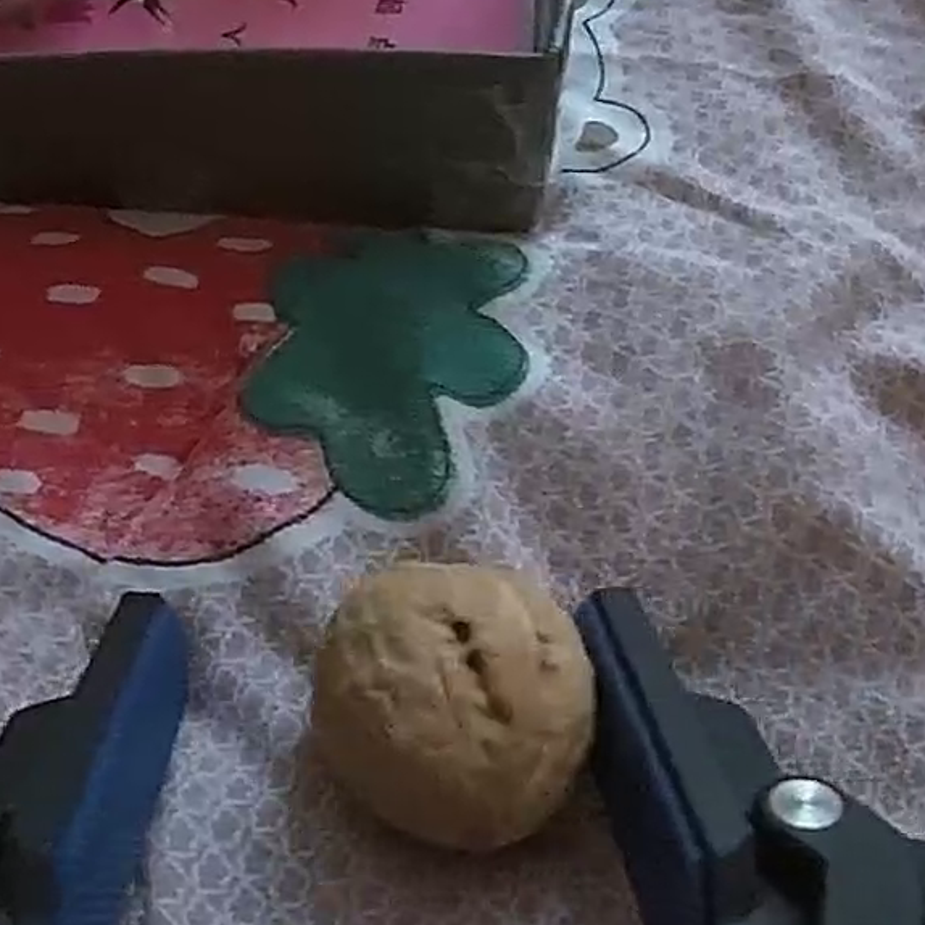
Find the tan walnut. Give the pixel, then the depth in cm. (Use 'N/A' if it's out of view.)
(453,706), 9.3 cm

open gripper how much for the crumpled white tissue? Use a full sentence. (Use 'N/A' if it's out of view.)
N/A

